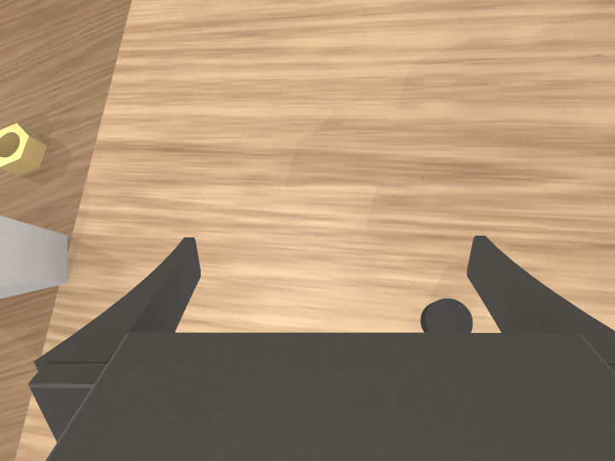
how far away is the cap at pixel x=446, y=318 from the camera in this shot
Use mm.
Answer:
~151 millimeters
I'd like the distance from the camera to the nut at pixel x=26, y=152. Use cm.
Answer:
~22.8 centimeters
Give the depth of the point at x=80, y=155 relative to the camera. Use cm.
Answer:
~23.4 centimeters
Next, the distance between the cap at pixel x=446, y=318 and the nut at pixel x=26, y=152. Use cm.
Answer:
~25.2 centimeters
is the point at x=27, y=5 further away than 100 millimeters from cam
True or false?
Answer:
True
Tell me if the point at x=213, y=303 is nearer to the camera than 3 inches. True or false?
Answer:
False
